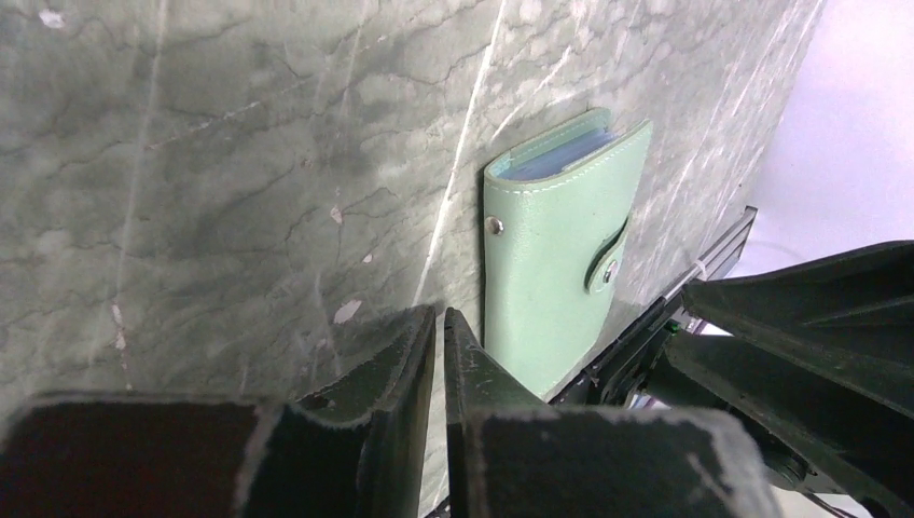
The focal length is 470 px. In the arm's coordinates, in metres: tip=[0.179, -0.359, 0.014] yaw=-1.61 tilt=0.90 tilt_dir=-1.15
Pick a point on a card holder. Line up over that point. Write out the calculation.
Card holder: pixel (556, 216)
Where the gripper would land: (427, 311)
Gap right in the picture ≈ 0.034 m
Gap up in the picture ≈ 0.030 m
Picture right, in the arm's axes = (cos(yaw), sin(yaw)) = (cos(-1.61), sin(-1.61)) = (-0.039, -0.999)
Picture up, in the arm's axes = (-sin(yaw), cos(yaw)) = (0.999, -0.039)
Move = gap right × picture right + gap up × picture up = 0.034 × (-0.039, -0.999) + 0.030 × (0.999, -0.039) = (0.029, -0.035) m
Target = tip + move = (0.179, -0.359) + (0.029, -0.035) = (0.208, -0.394) m
Distance to move = √(0.029² + (-0.035)²) = 0.045 m
Already lined up (within 0.02 m)? 0.045 ≥ 0.02, so no
